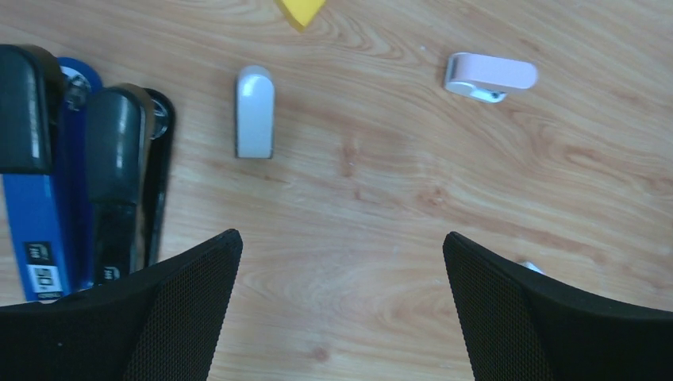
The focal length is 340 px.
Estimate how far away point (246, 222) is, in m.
0.267
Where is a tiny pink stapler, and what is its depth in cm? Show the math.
Pixel: (484, 77)
Endpoints: (446, 72), (531, 86)
Size in the image = sqrt((531 - 446)^2 + (86 - 72)^2) = 86 px
True size: about 6.8 cm
Distance = focal length * true size / size in the image = 340 * 6.8 / 86 = 26.9 cm
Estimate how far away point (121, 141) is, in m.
0.179
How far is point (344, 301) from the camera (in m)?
0.297
